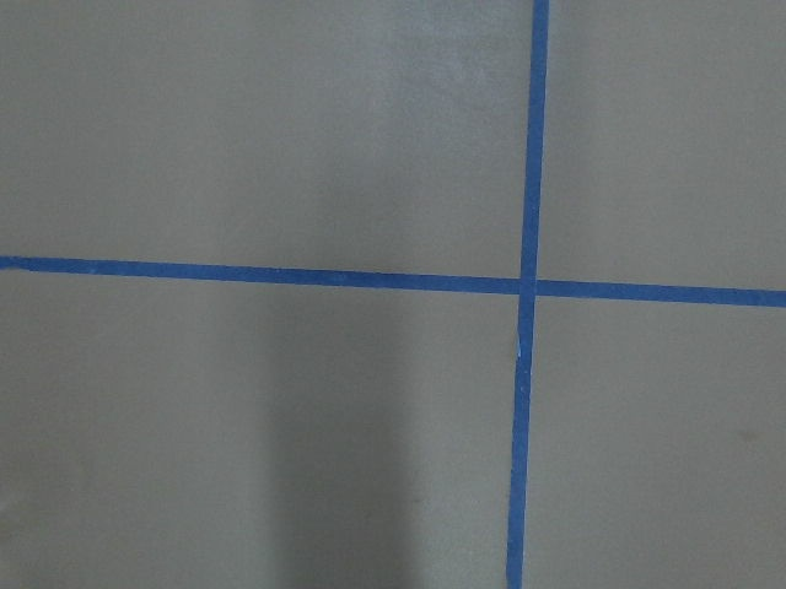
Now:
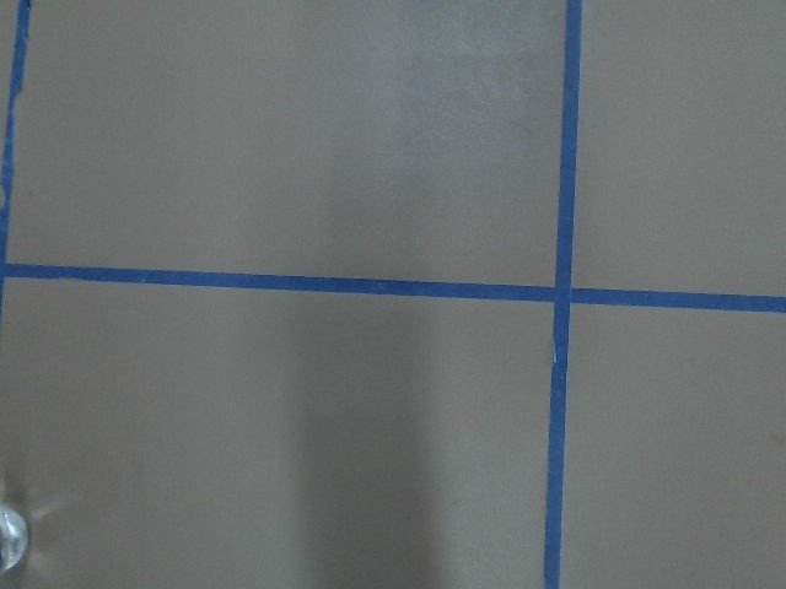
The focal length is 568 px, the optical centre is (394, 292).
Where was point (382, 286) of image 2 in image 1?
[342, 278]
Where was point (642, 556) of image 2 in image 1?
[607, 554]
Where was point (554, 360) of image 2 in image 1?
[519, 354]
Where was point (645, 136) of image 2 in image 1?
[614, 123]
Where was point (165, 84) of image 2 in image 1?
[116, 65]
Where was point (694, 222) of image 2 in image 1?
[663, 212]
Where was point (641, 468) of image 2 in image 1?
[607, 464]
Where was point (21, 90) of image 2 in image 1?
out of view
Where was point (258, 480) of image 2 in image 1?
[214, 478]
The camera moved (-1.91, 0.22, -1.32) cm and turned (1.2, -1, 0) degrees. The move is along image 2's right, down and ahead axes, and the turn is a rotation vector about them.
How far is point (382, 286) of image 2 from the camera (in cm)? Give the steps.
Match in image 1: (342, 278)
Lens distortion: small
Without the rotation = (342, 278) rotated by (-1.2, 1, 0) degrees = (352, 290)
Shift in x = 352 - 382 = -30 px
Pixels from centre = 352 - 394 = -42 px
Depth = (focal length * move right - pixels from centre * move ahead) / shift = (568 * (-1.91) - (-42) * (-1.32)) / (-30) = (-1084.88 - 55.44) / (-30) = -1140.32 / (-30) = 38.0 cm
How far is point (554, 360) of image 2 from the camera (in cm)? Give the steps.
Match in image 1: (519, 354)
Lens distortion: small
Without the rotation = (519, 354) rotated by (-1.2, 1, 0) degrees = (530, 366)
Shift in x = 530 - 554 = -24 px
Pixels from centre = 530 - 394 = 136 px
Depth = (focal length * move right - pixels from centre * move ahead) / shift = (568 * (-1.91) - 136 * (-1.32)) / (-24) = (-1084.88 - (-179.52)) / (-24) = -905.36 / (-24) = 37.7 cm
